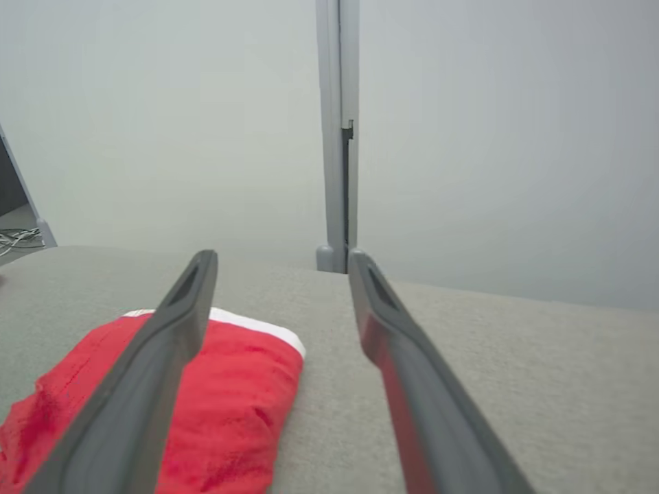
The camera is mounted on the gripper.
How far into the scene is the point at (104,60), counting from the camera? It's roughly 64.4 cm from the lens.
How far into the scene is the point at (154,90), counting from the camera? It's roughly 65.1 cm from the lens.
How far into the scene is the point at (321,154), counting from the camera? It's roughly 63.0 cm from the lens.
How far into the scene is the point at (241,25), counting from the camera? It's roughly 55.3 cm from the lens.
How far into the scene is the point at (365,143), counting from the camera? It's roughly 59.7 cm from the lens.
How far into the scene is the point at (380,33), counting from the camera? It's roughly 51.2 cm from the lens.
